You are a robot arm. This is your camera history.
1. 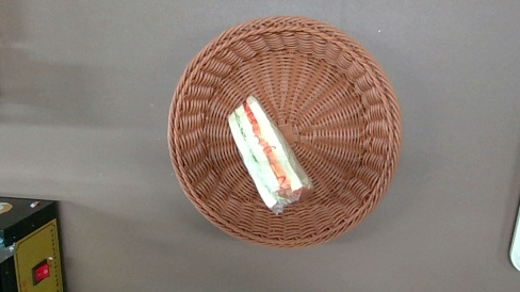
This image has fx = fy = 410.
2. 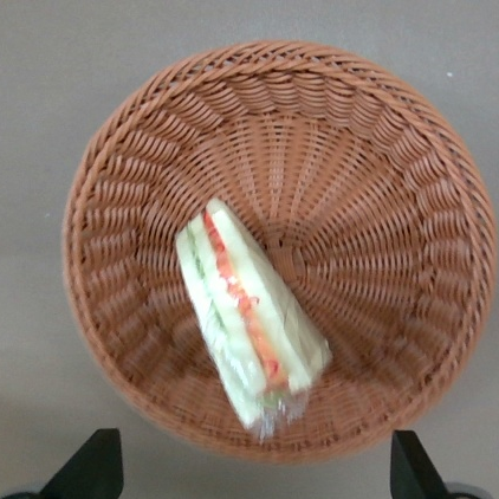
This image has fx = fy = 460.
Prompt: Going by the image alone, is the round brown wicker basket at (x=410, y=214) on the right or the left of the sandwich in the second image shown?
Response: right

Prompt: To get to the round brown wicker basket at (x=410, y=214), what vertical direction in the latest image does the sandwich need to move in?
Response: up

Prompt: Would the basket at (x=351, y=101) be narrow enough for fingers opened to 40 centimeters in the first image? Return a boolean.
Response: true

